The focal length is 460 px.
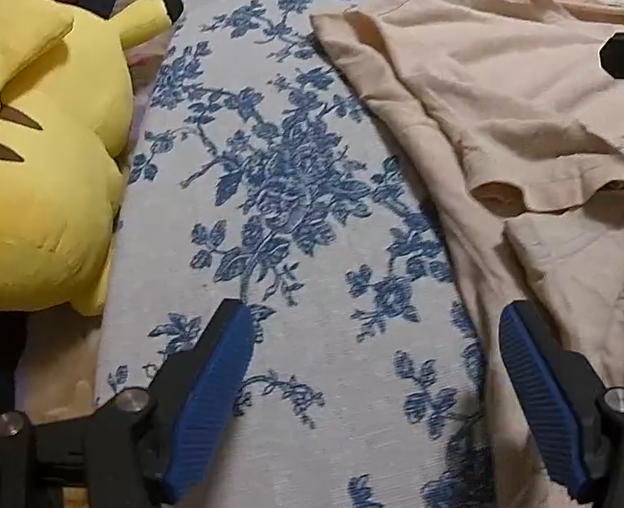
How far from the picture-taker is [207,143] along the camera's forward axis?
0.210m

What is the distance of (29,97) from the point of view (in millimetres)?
388

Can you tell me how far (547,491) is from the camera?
10.5 cm

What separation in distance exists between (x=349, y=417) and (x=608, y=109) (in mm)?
208

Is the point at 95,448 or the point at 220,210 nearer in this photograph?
the point at 95,448

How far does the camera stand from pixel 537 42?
0.241 m

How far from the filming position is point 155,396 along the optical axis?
3.32 inches

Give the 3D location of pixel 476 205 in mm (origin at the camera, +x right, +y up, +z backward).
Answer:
(63, 18, -169)

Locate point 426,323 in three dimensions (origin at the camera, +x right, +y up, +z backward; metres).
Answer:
(0.038, -0.024, -0.151)

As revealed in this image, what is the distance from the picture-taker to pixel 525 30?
0.811 ft

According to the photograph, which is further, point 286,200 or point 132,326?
point 286,200

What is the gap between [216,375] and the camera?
9.8 cm

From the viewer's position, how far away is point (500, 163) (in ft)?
0.564

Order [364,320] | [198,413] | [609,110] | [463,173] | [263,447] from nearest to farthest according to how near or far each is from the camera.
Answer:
1. [198,413]
2. [263,447]
3. [364,320]
4. [463,173]
5. [609,110]

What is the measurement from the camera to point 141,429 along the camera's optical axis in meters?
0.077

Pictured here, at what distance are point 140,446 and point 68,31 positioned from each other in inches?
18.85

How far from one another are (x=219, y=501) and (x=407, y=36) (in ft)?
0.767

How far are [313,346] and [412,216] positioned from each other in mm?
66

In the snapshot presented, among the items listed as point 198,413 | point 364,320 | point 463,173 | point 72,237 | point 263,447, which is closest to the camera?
point 198,413

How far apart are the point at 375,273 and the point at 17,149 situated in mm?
357

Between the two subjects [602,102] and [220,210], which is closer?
[220,210]

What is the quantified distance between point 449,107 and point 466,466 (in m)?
0.149

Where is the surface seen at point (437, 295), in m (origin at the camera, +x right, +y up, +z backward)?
(0.043, -0.015, -0.156)
